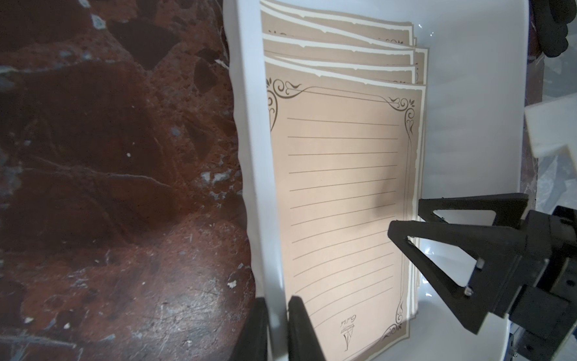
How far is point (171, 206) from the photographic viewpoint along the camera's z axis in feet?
0.421

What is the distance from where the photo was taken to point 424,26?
0.682ft

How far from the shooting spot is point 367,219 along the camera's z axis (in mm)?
201

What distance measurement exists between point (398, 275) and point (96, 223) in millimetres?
256

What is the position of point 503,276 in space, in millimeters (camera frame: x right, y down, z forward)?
(125, 52, 133)

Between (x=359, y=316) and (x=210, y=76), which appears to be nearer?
(x=210, y=76)

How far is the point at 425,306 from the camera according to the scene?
25.2 cm

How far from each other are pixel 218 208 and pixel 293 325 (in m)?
0.087

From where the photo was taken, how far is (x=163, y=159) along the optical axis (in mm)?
124

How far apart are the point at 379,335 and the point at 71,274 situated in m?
0.256

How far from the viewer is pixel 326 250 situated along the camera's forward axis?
179 millimetres

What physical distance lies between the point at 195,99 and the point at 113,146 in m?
0.050

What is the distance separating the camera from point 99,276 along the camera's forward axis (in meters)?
0.112

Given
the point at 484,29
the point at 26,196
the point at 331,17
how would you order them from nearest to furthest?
the point at 26,196
the point at 331,17
the point at 484,29

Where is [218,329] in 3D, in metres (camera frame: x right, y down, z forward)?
(-0.049, 0.096, 0.148)

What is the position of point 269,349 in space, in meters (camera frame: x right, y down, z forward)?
(-0.007, 0.062, 0.084)

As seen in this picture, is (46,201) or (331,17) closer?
(46,201)

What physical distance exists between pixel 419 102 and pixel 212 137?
0.657 feet

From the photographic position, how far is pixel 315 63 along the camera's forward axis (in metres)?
0.159

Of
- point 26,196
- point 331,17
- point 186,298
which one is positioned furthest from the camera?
point 331,17

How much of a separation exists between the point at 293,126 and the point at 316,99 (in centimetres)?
2.6

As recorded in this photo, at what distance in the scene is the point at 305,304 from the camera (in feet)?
0.573
